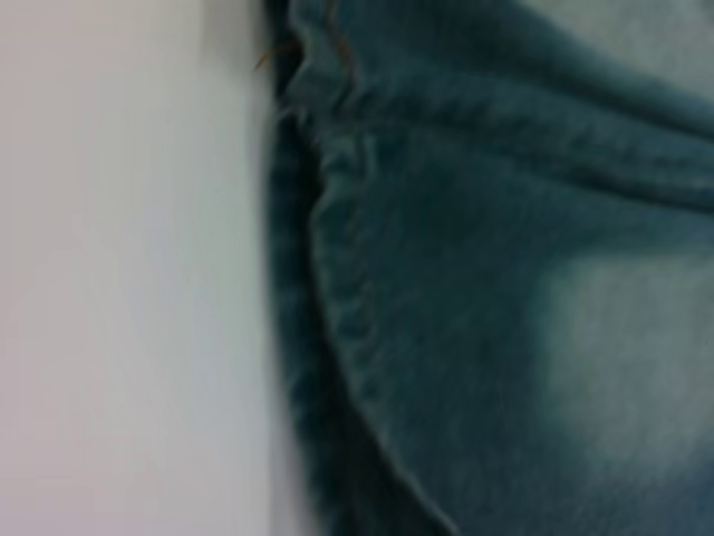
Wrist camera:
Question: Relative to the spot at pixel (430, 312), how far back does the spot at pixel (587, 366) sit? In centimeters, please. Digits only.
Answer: 4.0

